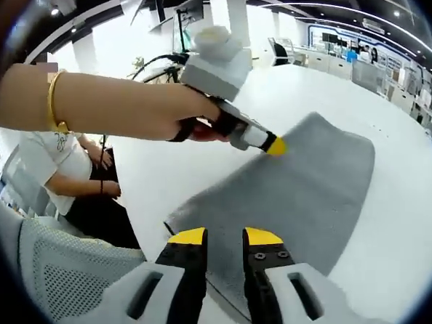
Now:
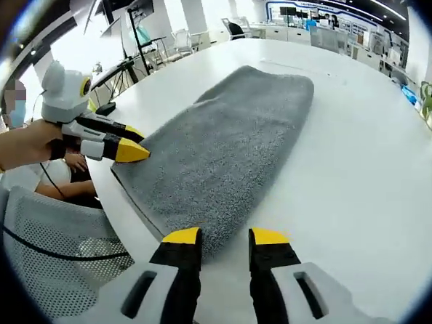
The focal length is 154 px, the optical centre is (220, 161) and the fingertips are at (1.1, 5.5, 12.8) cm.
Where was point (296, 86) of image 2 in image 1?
[361, 149]
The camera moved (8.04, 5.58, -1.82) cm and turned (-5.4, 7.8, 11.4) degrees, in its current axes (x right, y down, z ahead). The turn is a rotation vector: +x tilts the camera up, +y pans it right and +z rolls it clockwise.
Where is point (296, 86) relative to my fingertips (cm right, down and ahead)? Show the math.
Match in image 1: (361, 149)
Lens distortion: too large to triangulate
Estimated depth: about 24.3 cm
Right of the camera: about 14.4 cm
Down from the camera: about -14.5 cm
Offset = (right, down, depth) - fingertips = (14.4, -14.5, 24.3) - (1.1, 5.5, 12.8) = (13.3, -20.0, 11.5) cm
Between the fingers? no
